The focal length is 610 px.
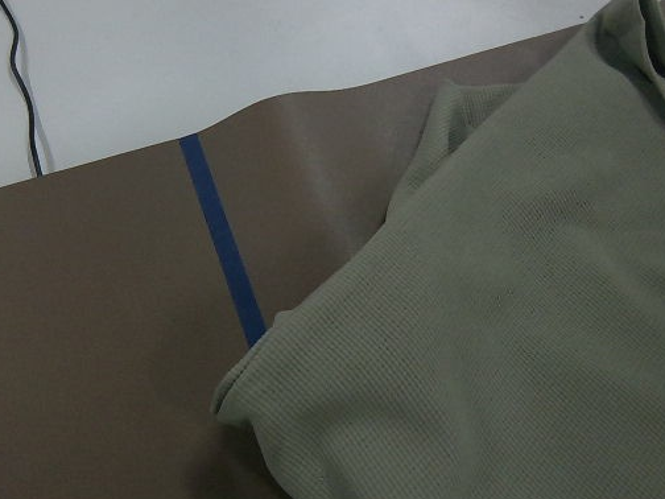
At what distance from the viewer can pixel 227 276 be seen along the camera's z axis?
28.8 cm

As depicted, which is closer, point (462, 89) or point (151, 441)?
point (151, 441)

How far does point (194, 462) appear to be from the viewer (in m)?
0.252

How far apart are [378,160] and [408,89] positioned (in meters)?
0.051

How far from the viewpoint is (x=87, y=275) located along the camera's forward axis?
11.21 inches

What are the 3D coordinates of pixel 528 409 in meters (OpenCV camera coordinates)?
(0.085, 0.069, 0.269)

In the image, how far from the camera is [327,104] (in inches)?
13.08

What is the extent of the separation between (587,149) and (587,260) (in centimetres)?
6.6

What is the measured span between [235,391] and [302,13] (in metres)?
0.366

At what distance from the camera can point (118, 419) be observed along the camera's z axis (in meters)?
0.257

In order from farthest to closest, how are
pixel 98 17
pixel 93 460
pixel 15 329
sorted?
pixel 98 17, pixel 15 329, pixel 93 460

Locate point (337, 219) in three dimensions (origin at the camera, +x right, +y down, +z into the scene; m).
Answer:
(0.002, -0.015, 0.304)

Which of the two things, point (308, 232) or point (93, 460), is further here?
point (308, 232)

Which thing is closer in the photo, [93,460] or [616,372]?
[93,460]

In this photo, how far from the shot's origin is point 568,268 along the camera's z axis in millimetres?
300

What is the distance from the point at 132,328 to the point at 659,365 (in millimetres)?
238

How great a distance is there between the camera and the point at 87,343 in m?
0.271

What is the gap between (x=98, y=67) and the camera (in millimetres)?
469

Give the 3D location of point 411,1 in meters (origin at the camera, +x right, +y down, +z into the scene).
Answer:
(0.065, -0.206, 0.518)

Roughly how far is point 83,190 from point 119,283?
0.182ft

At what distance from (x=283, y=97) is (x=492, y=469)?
20.9 cm

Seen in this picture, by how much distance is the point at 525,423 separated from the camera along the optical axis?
0.267 metres

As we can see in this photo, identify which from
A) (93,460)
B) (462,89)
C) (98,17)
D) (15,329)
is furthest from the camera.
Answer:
(98,17)
